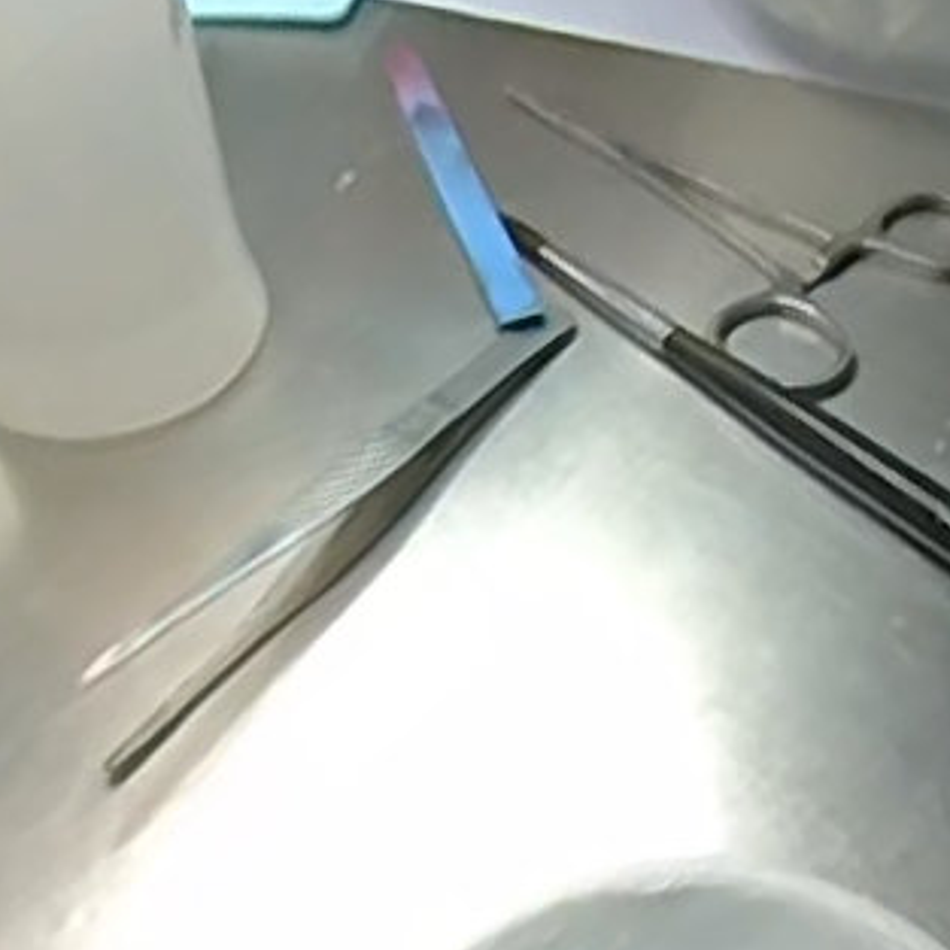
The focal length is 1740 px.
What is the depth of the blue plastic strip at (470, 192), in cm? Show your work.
Endpoints: (392, 56), (526, 330)
Physical size ≈ 6.6 cm
Size in pixels = √((526 − 392)² + (330 − 56)²) = 305 px
Distance from the camera = focal length × physical size ÷ size in pixels = 1740 × 6.6 ÷ 305 = 37.7 cm
